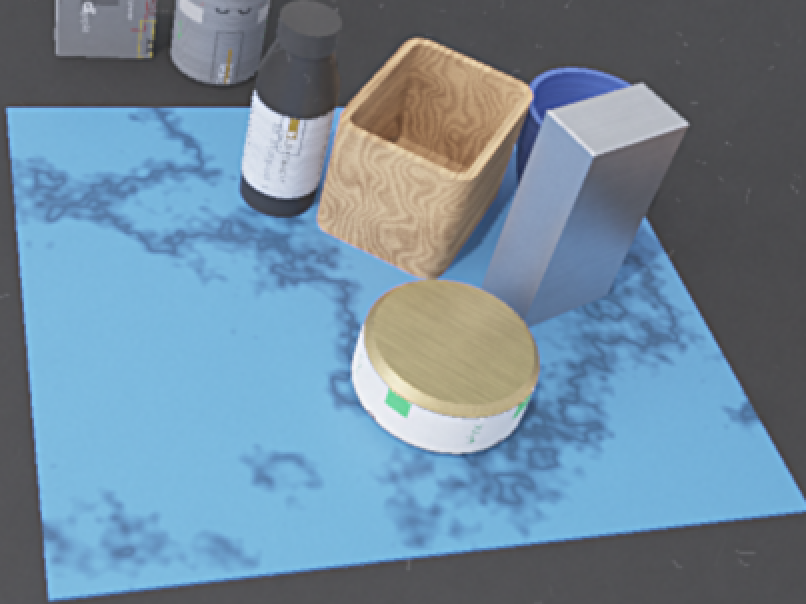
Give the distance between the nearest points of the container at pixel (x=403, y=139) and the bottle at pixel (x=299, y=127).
roughly 0.2 inches
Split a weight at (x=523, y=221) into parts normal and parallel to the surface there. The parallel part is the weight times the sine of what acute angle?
roughly 90 degrees
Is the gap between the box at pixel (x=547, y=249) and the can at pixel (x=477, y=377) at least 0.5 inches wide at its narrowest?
yep
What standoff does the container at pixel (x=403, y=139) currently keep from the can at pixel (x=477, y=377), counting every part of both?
roughly 1.2 inches
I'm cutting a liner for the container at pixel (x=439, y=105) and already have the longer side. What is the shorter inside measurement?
roughly 2.6 inches
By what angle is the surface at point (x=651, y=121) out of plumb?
roughly 90 degrees
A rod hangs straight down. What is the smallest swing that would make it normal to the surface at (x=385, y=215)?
roughly 90 degrees
